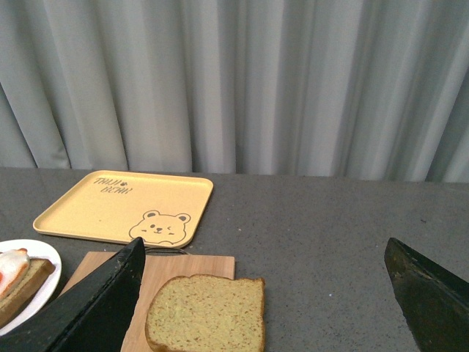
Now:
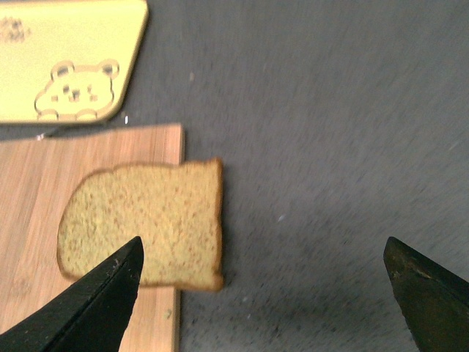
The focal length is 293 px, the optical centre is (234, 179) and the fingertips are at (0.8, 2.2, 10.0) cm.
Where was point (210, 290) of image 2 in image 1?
out of view
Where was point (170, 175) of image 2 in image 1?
[229, 285]
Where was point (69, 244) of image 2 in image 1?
[155, 322]
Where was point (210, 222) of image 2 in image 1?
[257, 318]
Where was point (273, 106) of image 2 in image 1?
[295, 254]
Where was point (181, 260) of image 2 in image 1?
[237, 341]
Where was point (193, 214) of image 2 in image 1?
[245, 312]
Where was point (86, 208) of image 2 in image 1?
[170, 299]
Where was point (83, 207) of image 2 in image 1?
[167, 298]
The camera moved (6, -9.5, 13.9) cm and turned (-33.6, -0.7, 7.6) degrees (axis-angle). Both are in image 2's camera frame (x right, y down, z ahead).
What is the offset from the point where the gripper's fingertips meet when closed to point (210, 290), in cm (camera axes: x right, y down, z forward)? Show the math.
Same point in image 1: out of view, so can't triangulate
Estimated depth ≈ 22.3 cm
Right of the camera = (x - centre x) × depth / focal length = (210 - 234) × 22.3 / 293 = -1.8 cm
Down from the camera = (y - centre y) × depth / focal length = (290 - 179) × 22.3 / 293 = 8.4 cm
From the fingertips = (right, down, depth) - fingertips = (-1.8, 8.4, 22.3) - (0.8, 2.2, 10.0) = (-2.6, 6.2, 12.3) cm
Between the fingers? no
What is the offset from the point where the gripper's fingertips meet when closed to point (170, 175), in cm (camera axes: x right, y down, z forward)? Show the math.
Same point in image 1: (229, 285)
Lens distortion: small
Without the rotation = (229, 285) rotated by (33.6, 0.7, -7.6) degrees = (235, 108)
Parallax in y = 108 - 175 = -67 px
Pixels from centre = 108 - 179 = -71 px
Depth = (focal length × move down - pixels from centre × move ahead) / parallax = (293 × (-9.5) - (-71) × 13.9) / (-67) = (-2783.5 - (-986.9)) / (-67) = -1796.6 / (-67) = 26.8 cm
Right of the camera = (x - centre x) × depth / focal length = (170 - 234) × 26.8 / 293 = -5.9 cm
Down from the camera = (y - centre y) × depth / focal length = (175 - 179) × 26.8 / 293 = -0.4 cm
From the fingertips = (right, down, depth) - fingertips = (-5.9, -0.4, 26.8) - (0.8, 2.2, 10.0) = (-6.7, -2.6, 16.8) cm
Between the fingers? no
